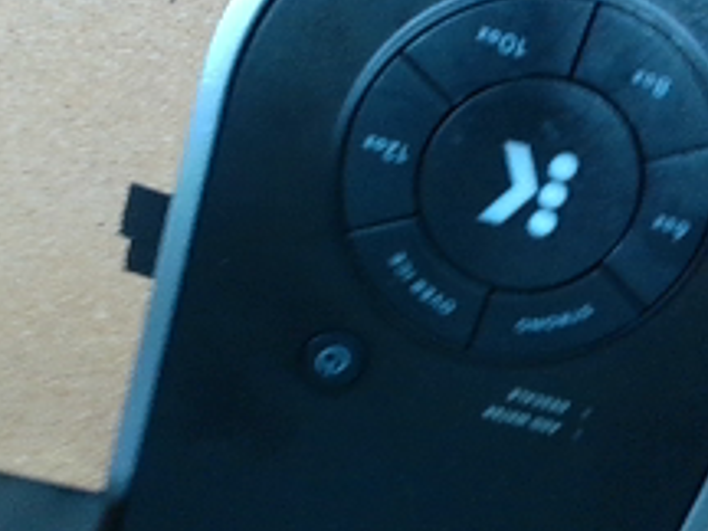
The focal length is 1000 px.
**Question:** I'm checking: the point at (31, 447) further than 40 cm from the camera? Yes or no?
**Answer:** yes

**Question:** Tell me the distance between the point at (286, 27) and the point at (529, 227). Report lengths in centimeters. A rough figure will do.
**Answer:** 5 cm or so.

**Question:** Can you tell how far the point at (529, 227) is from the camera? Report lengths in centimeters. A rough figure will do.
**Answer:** 18 cm.

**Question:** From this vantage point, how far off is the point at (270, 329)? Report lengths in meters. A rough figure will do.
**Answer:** Close to 0.19 m.

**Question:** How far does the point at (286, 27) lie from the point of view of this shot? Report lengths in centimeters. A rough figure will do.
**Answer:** 16 cm from the camera.

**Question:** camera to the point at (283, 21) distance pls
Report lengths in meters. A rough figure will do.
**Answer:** The camera is 0.16 m from the point at (283, 21).

